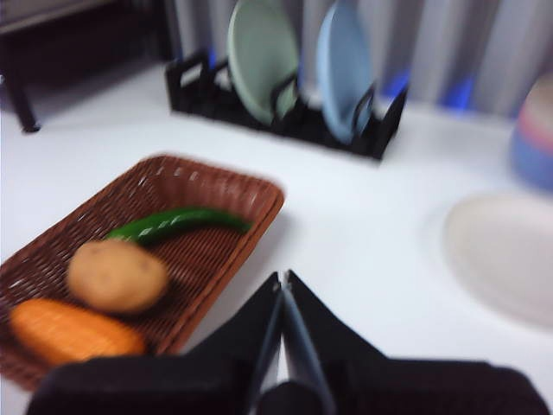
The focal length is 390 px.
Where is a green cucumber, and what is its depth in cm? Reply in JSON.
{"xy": [174, 221], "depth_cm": 43.1}
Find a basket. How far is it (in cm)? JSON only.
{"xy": [217, 185], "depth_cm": 47.4}
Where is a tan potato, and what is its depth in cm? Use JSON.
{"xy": [117, 275], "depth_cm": 33.1}
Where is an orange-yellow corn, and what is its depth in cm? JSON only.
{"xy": [70, 332], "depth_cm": 30.1}
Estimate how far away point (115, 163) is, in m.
0.59
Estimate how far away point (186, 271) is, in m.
0.41
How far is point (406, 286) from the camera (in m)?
0.42
